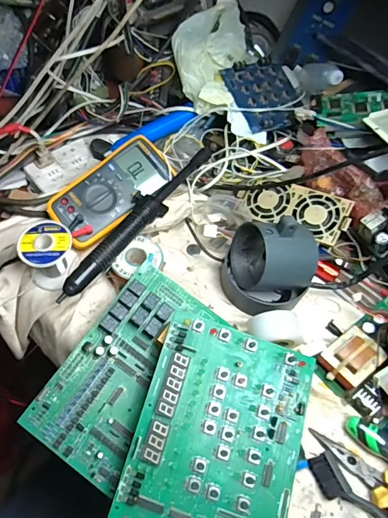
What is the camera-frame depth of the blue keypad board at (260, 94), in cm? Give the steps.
Edge pixels: (248, 64), (283, 128)
Physical span across the view ≈ 11.3 cm
Span in pixels = √((283 - 248)² + (128 - 64)²) = 73 px
Focal length ≈ 420 px
Depth = focal length · physical span / span in pixels = 420 · 11.3 / 73 = 65.0 cm
